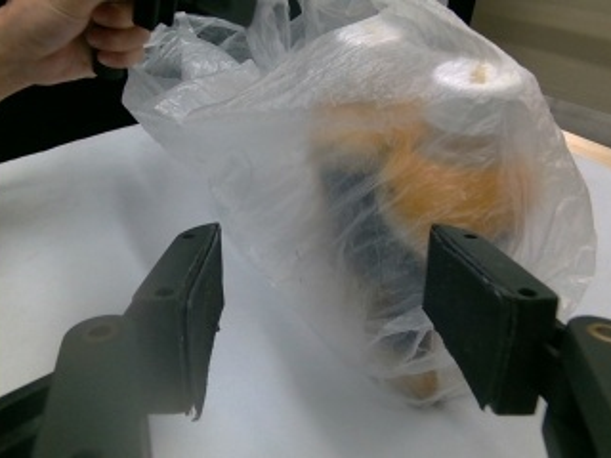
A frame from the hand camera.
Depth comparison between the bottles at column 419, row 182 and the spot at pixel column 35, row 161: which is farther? the spot at pixel column 35, row 161
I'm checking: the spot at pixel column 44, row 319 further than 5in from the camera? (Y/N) Y
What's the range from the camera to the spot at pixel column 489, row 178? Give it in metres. 0.154m
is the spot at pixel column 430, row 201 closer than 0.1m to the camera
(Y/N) N
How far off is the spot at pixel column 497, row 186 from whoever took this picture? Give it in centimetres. 15.4cm
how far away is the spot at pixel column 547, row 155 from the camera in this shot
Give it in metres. 0.152m
